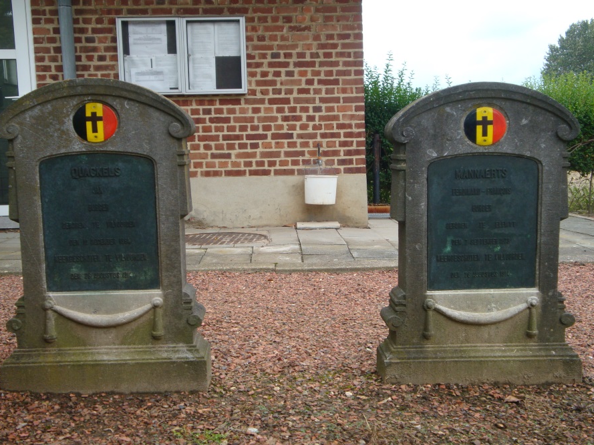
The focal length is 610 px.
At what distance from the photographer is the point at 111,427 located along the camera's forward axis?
2.98m

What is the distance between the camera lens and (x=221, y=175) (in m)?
8.99

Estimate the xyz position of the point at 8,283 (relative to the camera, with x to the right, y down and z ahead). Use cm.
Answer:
(-288, 61, 606)

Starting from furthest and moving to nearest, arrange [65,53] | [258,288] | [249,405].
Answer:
[65,53], [258,288], [249,405]

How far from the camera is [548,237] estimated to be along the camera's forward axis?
3476mm

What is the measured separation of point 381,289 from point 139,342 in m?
2.78

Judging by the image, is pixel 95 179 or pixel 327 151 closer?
pixel 95 179

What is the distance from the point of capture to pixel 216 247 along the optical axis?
753cm

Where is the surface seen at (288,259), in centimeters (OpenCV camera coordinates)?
(-9, 41, 675)

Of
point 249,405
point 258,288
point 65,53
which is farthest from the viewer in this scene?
point 65,53

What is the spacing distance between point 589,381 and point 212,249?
15.6 feet

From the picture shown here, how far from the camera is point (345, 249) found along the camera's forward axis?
23.9 feet

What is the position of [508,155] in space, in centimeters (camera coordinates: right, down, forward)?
(118, -37, 340)

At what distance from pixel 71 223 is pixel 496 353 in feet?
8.19

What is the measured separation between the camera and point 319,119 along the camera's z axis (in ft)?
29.4

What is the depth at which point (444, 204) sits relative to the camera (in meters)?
3.41

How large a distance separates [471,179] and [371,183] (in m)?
8.73

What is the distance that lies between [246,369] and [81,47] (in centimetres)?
661

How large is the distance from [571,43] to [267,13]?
173 ft

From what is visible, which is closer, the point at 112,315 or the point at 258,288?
the point at 112,315

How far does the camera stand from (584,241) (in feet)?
26.3

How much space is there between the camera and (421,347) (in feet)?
11.4
